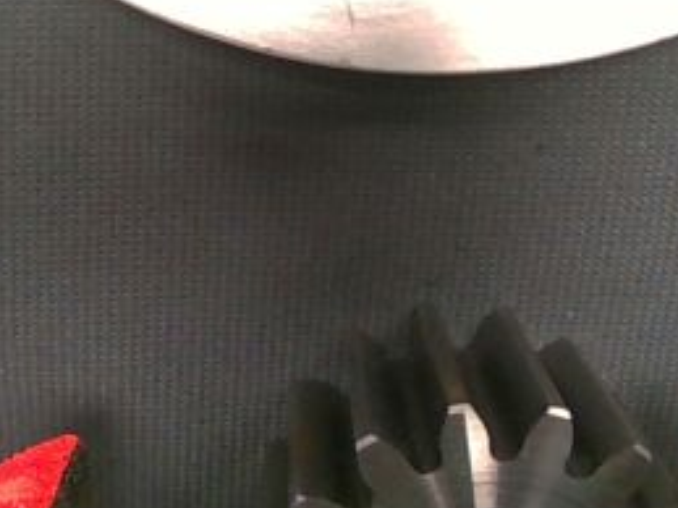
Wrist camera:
Between the surface at (x=566, y=171) and the surface at (x=650, y=189), how far is it? Answer in millimetres.
9 mm

How far back from the lens is the surface at (x=100, y=166)? Answer in millimetres.
105 mm

What's the camera's distance to the surface at (x=428, y=14)? Answer in millimetres.
95 mm

So how far away from us is the surface at (x=650, y=189) in this picture? Answer in millimetres.
110 mm

Where along the depth axis is the surface at (x=566, y=171), counting from the camera? Answer in millimetres.
109 mm

